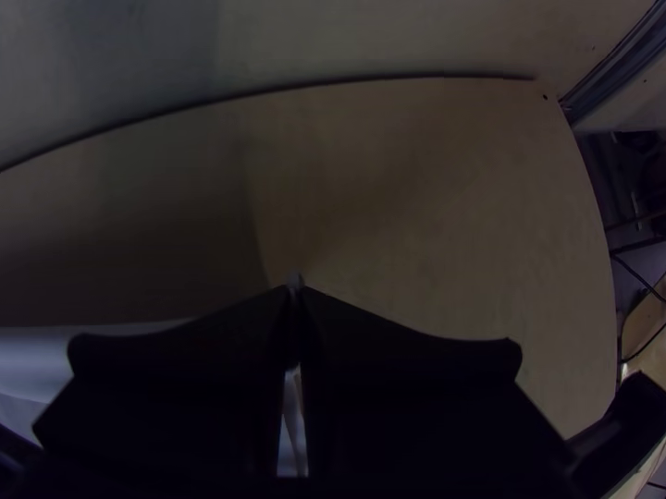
1. Which lies at a shorter distance from the camera: the spot at (526, 279) or the spot at (372, 30)?
the spot at (372, 30)
